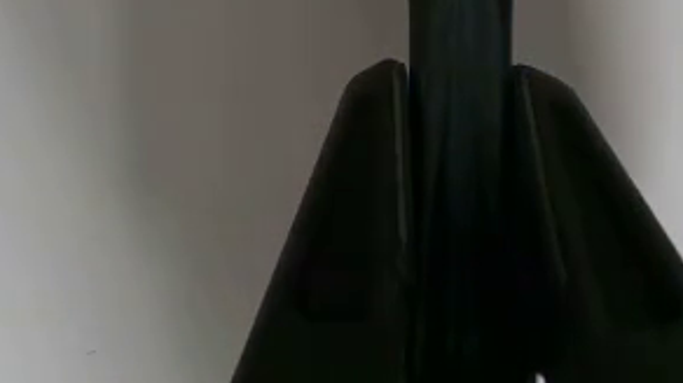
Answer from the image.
the spot at pixel column 223, row 272 distance from the spot at pixel column 221, row 47 (cm): 5.3
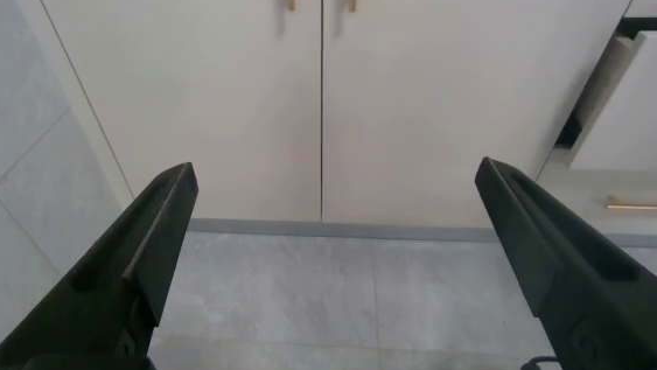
the spot at pixel column 496, row 114 distance from the cabinet doors at column 329, row 81 (cm): 28.1
